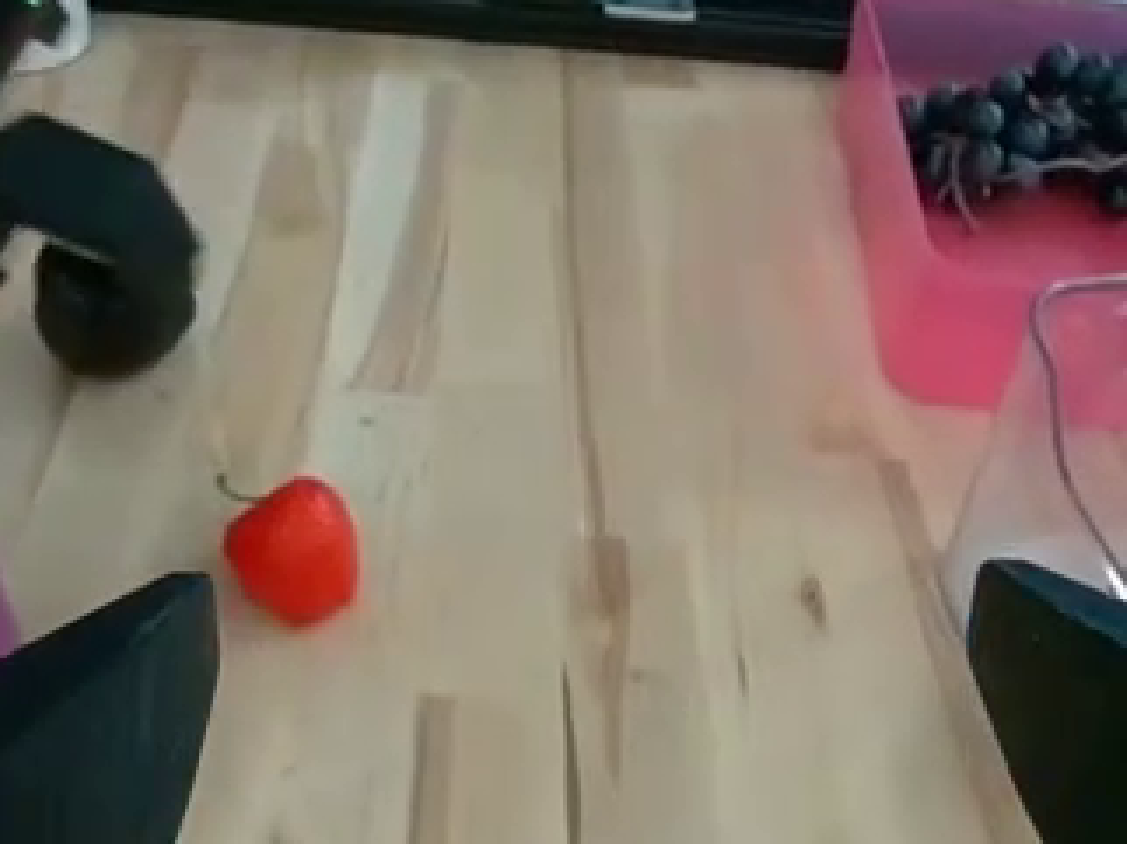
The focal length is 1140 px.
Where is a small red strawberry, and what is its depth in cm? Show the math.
Position in the image: (288, 544)
Opposite edges: (265, 499), (332, 610)
Size in the image = sqrt((332 - 265)^2 + (610 - 499)^2) = 130 px
Real size: about 3.9 cm
Depth = focal length * real size / size in the image = 1140 * 3.9 / 130 = 34.2 cm
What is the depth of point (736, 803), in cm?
32.3
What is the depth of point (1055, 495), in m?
0.315
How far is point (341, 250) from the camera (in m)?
0.484
